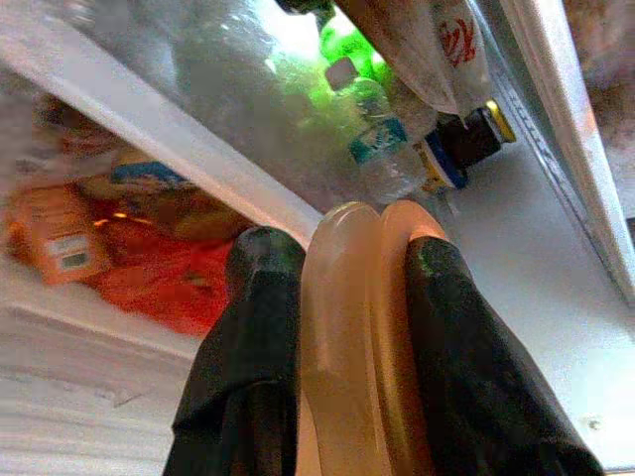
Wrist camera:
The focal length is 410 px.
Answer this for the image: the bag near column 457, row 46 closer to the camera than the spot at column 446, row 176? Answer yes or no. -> Yes
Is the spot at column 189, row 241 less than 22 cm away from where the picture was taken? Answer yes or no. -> No
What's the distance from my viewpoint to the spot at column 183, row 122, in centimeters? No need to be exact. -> Close to 22 cm.
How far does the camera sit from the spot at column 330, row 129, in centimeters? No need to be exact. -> I'd estimate 39 cm.
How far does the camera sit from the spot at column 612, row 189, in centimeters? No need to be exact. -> Roughly 22 cm from the viewpoint.
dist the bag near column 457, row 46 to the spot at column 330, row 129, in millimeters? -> roughly 160 mm
